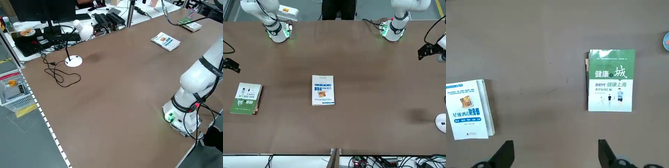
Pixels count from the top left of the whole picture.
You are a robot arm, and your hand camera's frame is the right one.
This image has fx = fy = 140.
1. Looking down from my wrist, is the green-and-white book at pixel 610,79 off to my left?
no
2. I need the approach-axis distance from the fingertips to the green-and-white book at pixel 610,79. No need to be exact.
Roughly 41 cm.
